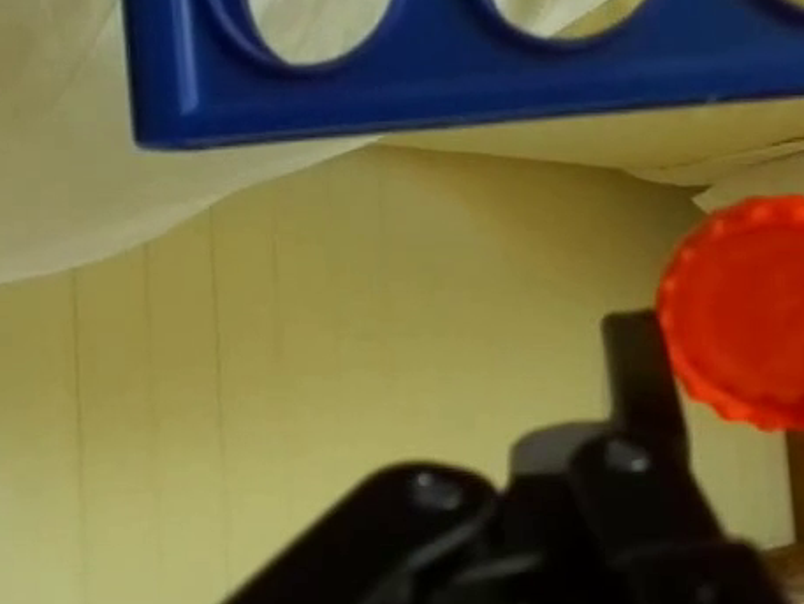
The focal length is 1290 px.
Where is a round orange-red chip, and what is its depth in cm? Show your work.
Location: (785, 302)
Endpoints: (784, 198), (784, 428)
Size in pixels = 428 - 198 = 230 px
True size ~ 2.8 cm
Depth = focal length * true size / size in pixels = 1290 * 2.8 / 230 = 15.7 cm
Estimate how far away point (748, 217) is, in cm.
15.8
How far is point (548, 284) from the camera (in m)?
1.821
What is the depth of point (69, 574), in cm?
134.4
